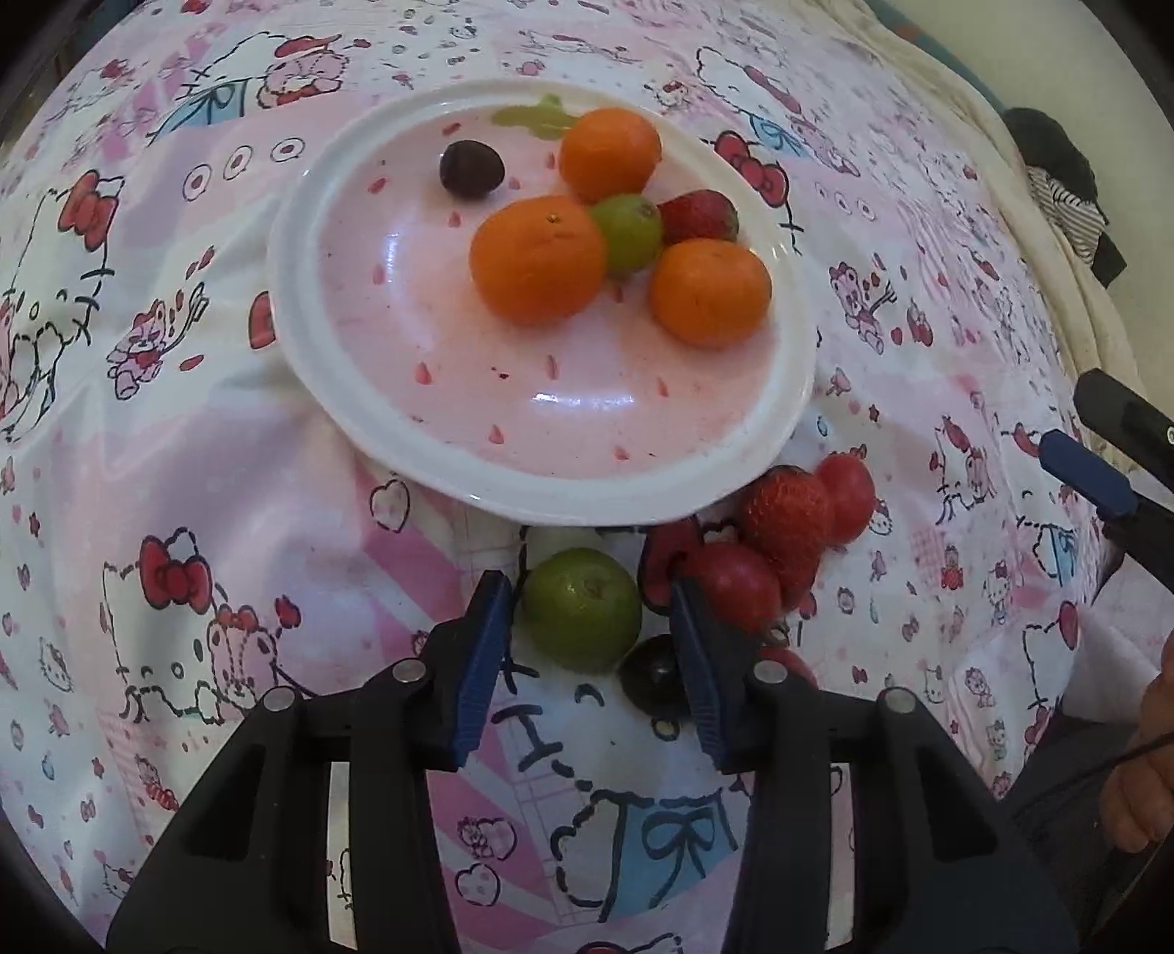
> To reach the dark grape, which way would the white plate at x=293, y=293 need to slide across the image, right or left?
Right.
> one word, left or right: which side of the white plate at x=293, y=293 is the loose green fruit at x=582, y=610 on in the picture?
Right.
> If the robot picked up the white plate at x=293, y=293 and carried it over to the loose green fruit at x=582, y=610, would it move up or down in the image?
Down.
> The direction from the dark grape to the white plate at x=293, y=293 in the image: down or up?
Up.
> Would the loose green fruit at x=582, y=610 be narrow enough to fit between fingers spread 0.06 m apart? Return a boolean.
True
